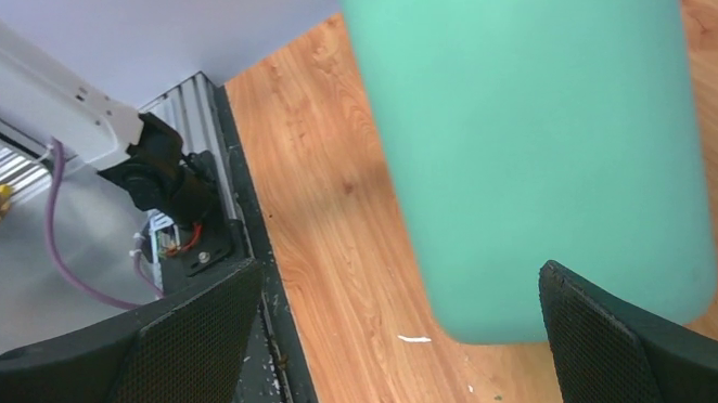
> If I wanted my jaws lined up with the teal container located at column 518, row 47, how far would I slide sideways?
Right by 2.2 inches.
> How far does the arm still need to advance before the fingertips are even with the teal container located at column 518, row 47?
Roughly 5.1 inches.
